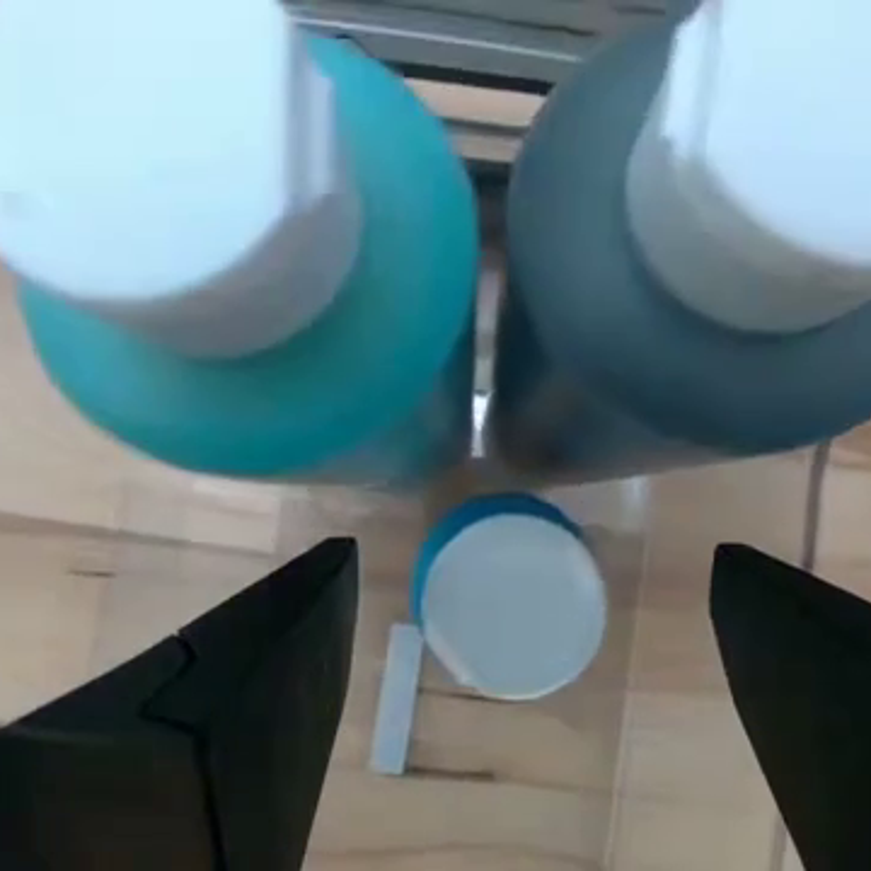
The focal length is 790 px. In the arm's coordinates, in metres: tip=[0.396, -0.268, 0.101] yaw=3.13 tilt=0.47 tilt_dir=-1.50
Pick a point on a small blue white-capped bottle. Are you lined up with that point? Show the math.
Small blue white-capped bottle: at (509, 596)
Spot straight below the gripper: (536, 570)
Offset right in the image ≈ -0.004 m
Offset up in the image ≈ -0.003 m
Image right, in the arm's axes = (cos(yaw), sin(yaw)) = (cos(3.13), sin(3.13)) = (-1.000, 0.012)
Image up, in the arm's axes = (-sin(yaw), cos(yaw)) = (-0.012, -1.000)
Move = offset right × image right + offset up × image up = -0.004 × (-1.000, 0.012) + (-0.003) × (-0.012, -1.000) = (0.004, 0.003) m
New position = tip + move = (0.396, -0.268) + (0.004, 0.003) = (0.400, -0.265) m
Length of the move = √(0.004² + 0.003²) = 0.005 m
Lined up (within 0.02 m)? 0.005 < 0.02, so yes
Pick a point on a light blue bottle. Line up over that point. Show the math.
Light blue bottle: at (257, 293)
Spot straight below the gripper: (536, 570)
Offset right in the image ≈ -0.025 m
Offset up in the image ≈ 0.025 m
Image right, in the arm's axes = (cos(yaw), sin(yaw)) = (cos(3.13), sin(3.13)) = (-1.000, 0.012)
Image up, in the arm's axes = (-sin(yaw), cos(yaw)) = (-0.012, -1.000)
Move = offset right × image right + offset up × image up = -0.025 × (-1.000, 0.012) + 0.025 × (-0.012, -1.000) = (0.025, -0.025) m
New position = tip + move = (0.396, -0.268) + (0.025, -0.025) = (0.421, -0.293) m
Length of the move = √(0.025² + (-0.025)²) = 0.035 m
Lined up to begin with (within 0.02 m)? 0.035 ≥ 0.02, so no
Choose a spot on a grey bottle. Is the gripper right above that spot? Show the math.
Grey bottle: at (753, 293)
Spot straight below the gripper: (536, 570)
Offset right in the image ≈ 0.016 m
Offset up in the image ≈ 0.026 m
Image right, in the arm's axes = (cos(yaw), sin(yaw)) = (cos(3.13), sin(3.13)) = (-1.000, 0.012)
Image up, in the arm's axes = (-sin(yaw), cos(yaw)) = (-0.012, -1.000)
Move = offset right × image right + offset up × image up = 0.016 × (-1.000, 0.012) + 0.026 × (-0.012, -1.000) = (-0.016, -0.026) m
New position = tip + move = (0.396, -0.268) + (-0.016, -0.026) = (0.380, -0.294) m
Length of the move = √((-0.016)² + (-0.026)²) = 0.031 m
Lined up (within 0.02 m)? 0.031 ≥ 0.02, so no
